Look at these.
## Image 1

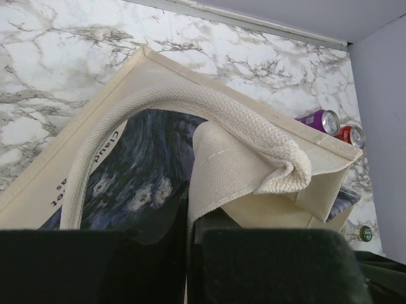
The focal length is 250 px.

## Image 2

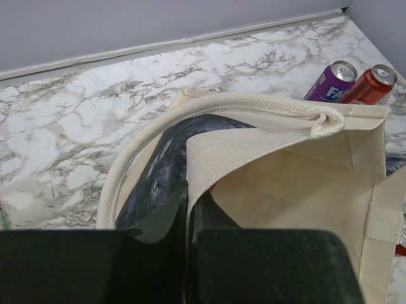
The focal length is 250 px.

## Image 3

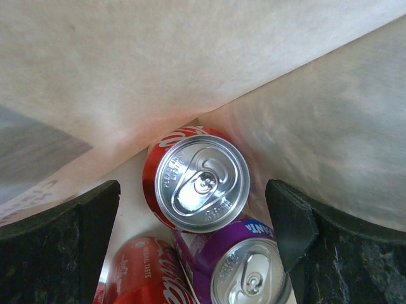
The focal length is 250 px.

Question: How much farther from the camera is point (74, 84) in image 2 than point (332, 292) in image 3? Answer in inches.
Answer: 17.8 in

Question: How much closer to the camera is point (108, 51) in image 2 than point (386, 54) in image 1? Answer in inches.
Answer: 5.3 in

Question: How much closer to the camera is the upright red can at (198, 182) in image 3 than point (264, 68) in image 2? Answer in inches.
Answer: 18.9 in

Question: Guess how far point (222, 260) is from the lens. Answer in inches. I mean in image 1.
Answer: 1.2 in

